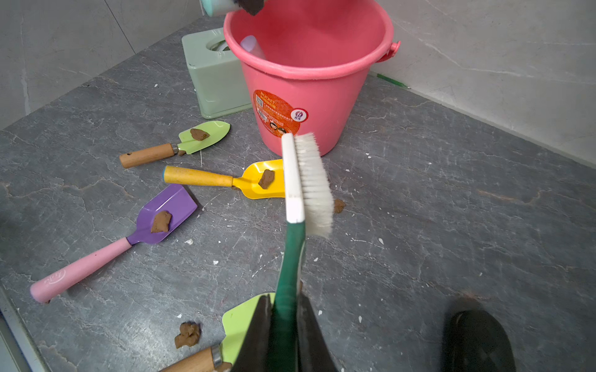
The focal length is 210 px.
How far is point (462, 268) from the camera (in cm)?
29.6
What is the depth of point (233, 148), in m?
0.398
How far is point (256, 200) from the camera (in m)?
0.345
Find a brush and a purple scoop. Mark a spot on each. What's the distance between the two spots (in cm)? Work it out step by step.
Brush: at (309, 199), depth ≈ 12.3 cm
Purple scoop: at (172, 200), depth ≈ 33.3 cm
Gap across the image ≈ 19.6 cm
Depth gap = 33.3 - 12.3 = 21.0 cm
Distance = sqrt(gap across the image^2 + depth gap^2) = sqrt(19.6^2 + 21.0^2) = 28.7 cm
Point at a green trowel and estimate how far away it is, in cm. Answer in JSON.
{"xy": [203, 135], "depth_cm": 39.9}
